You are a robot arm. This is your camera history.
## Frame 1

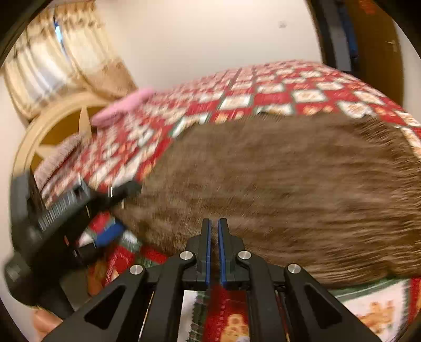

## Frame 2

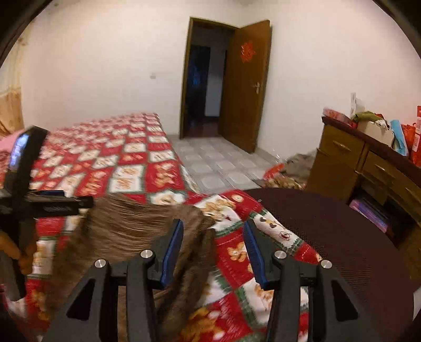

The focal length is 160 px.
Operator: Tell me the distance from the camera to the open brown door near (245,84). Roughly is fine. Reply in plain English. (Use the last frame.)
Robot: Roughly 199 centimetres.
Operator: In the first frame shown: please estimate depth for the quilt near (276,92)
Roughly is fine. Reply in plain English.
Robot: About 36 centimetres from the camera.
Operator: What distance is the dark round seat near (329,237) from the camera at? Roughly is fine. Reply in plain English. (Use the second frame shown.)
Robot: The dark round seat near (329,237) sits about 20 centimetres away.
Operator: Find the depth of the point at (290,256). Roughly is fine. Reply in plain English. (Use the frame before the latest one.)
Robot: It's about 10 centimetres away.
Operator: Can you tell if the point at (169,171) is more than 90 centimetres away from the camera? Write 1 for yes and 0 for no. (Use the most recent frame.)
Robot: 0
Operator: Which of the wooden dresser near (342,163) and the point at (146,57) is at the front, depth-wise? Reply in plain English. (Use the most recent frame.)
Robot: Pretty sure it's the wooden dresser near (342,163).
